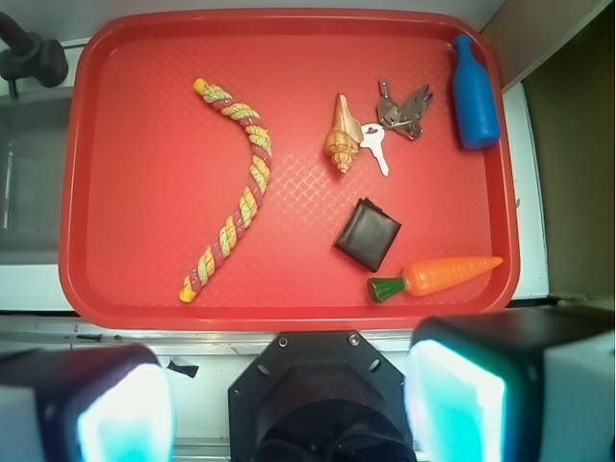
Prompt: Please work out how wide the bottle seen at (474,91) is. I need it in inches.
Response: 1.4 in

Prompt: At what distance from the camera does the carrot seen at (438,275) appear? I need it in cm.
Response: 26.2 cm

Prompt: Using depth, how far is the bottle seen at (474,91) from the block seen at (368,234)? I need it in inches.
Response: 6.7 in

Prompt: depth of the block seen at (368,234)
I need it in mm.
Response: 267 mm

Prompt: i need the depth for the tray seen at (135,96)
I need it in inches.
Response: 11.7 in

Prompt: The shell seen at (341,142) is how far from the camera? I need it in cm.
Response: 26.2 cm

